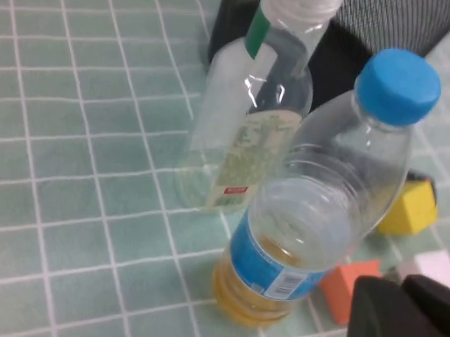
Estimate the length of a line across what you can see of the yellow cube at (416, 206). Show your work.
Physical span ≈ 5.4 cm
Endpoints: (400, 236), (432, 178)
Apparent span = √((432 - 400)² + (236 - 178)²) = 66 px
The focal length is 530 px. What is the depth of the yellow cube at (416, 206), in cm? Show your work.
Distance from the camera = focal length × physical span / apparent span = 530 × 5.4 / 66 = 43.4 cm
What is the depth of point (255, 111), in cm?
31.9
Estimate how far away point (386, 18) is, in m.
0.430
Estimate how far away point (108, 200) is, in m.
0.415
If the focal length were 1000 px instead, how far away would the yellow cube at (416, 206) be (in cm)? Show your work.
Distance from the camera = focal length × physical span / apparent span = 1000 × 5.4 / 66 = 81.8 cm
